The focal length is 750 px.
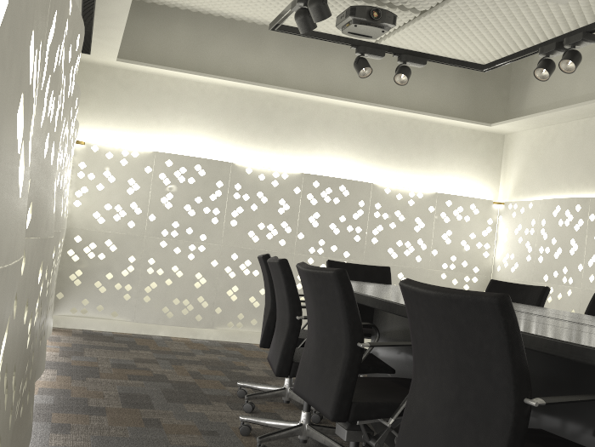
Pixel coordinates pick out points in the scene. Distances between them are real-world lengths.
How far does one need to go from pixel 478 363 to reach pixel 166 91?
466 centimetres

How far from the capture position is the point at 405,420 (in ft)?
6.31

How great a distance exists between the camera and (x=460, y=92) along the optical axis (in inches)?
260

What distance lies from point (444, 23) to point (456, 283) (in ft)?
7.69

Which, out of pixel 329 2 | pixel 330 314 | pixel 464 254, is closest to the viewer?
pixel 330 314

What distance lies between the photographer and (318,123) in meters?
6.24

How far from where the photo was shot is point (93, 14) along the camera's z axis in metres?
4.39

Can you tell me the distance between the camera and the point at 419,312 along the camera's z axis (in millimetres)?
1847

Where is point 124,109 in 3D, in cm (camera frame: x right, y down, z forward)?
(-134, -88, 579)

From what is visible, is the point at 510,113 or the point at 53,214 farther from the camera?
the point at 510,113

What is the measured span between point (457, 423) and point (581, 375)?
1.97 feet

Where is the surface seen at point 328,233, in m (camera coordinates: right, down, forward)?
(0.25, 0.08, 6.13)

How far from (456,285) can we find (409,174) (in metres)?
1.02

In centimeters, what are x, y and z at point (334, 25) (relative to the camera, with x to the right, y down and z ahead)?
(28, -149, 567)

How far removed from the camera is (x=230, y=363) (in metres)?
4.94

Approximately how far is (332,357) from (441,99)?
466 centimetres

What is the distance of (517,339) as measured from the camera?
1.58 meters

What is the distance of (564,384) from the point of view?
218 cm

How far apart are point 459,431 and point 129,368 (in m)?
3.00

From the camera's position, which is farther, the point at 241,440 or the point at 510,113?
the point at 510,113

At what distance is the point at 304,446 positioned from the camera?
3.10m

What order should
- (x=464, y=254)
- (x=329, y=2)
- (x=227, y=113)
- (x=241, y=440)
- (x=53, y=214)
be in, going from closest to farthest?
(x=53, y=214) < (x=241, y=440) < (x=329, y=2) < (x=227, y=113) < (x=464, y=254)

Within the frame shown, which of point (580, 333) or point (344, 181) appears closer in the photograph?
point (580, 333)
